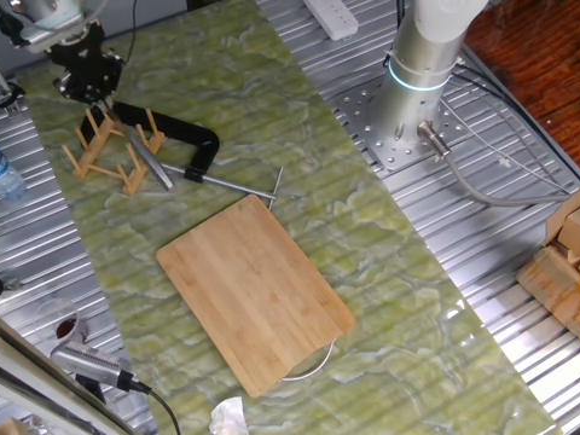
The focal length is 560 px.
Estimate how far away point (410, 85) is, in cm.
108.0
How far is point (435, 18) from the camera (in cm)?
92.7
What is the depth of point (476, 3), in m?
0.891
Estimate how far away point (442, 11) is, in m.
0.911
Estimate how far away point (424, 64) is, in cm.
102.4
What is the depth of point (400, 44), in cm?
103.2
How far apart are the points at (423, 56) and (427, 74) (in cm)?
4.6
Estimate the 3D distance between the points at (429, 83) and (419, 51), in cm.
8.6
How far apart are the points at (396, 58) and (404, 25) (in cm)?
7.1
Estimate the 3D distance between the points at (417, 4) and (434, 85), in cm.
20.0
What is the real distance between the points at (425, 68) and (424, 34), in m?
0.078
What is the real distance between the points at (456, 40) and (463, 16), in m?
0.065
